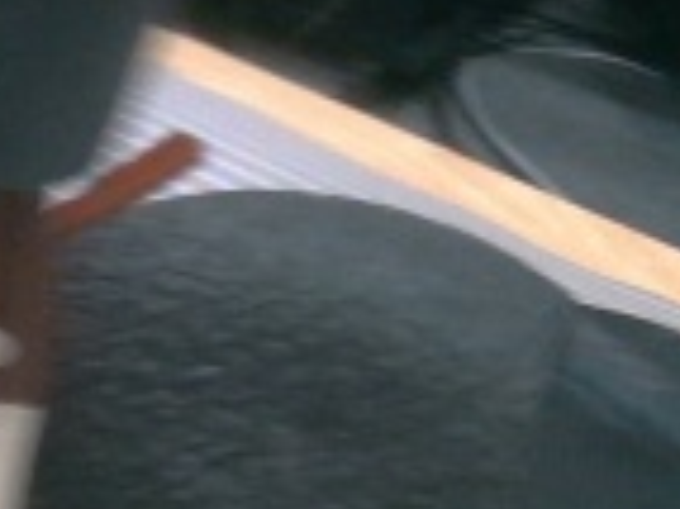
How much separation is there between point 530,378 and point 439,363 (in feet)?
0.089

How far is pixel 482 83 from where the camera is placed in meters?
1.901

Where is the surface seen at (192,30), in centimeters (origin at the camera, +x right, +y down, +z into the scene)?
(-22.8, -34.0, 158.8)

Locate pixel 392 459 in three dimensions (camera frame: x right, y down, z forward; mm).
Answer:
(14, 60, 311)

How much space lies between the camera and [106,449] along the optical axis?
0.958ft

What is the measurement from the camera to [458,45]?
189.3 centimetres

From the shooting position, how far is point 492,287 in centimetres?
36.8

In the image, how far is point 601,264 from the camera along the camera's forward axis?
1.506 ft

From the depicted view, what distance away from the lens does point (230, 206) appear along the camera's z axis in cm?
37.7

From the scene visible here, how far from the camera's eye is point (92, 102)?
0.288 feet

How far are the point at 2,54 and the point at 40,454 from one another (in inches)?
8.69

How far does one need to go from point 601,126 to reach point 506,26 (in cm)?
34.0

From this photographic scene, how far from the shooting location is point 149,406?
12.21 inches

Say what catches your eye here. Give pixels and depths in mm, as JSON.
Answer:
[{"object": "black plate", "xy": [306, 440], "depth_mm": 312}]
